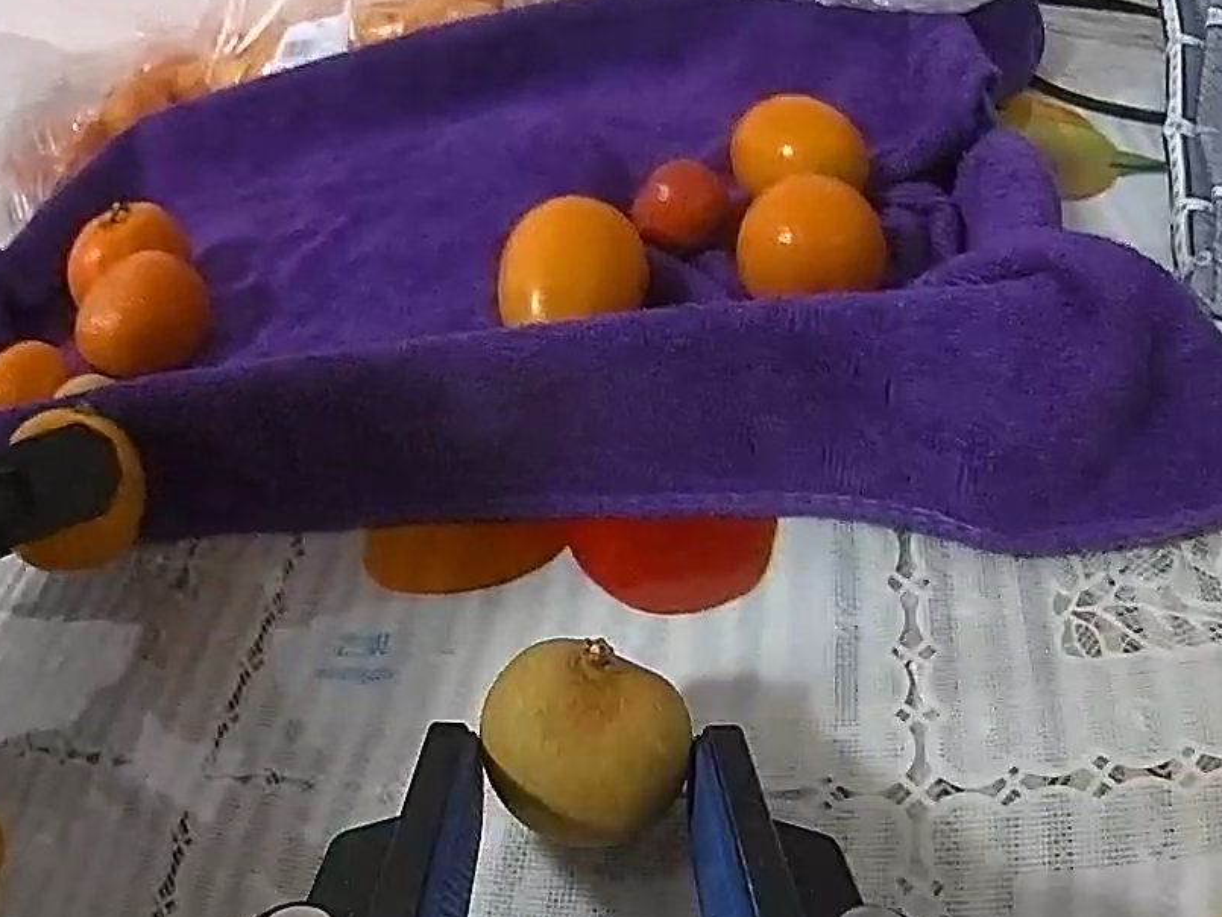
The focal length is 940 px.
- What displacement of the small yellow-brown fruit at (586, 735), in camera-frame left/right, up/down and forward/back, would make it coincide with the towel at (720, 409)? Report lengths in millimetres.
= right by 22; up by 44; forward by 44
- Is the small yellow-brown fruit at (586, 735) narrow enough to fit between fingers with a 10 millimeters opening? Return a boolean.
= False
